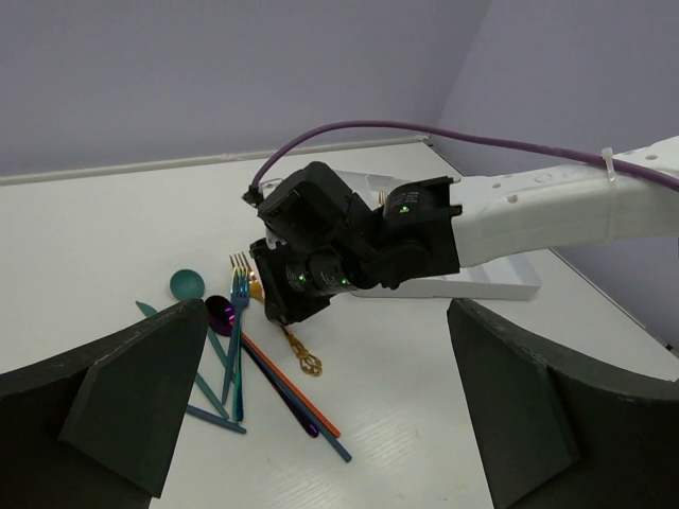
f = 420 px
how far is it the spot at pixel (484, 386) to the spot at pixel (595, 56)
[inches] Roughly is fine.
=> around 33 inches
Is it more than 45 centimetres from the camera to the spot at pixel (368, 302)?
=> yes
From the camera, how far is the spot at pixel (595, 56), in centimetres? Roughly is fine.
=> around 73 centimetres
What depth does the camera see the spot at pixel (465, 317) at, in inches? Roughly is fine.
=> around 5 inches
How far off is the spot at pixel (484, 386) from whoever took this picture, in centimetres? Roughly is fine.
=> around 11 centimetres
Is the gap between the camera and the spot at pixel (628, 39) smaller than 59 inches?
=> yes
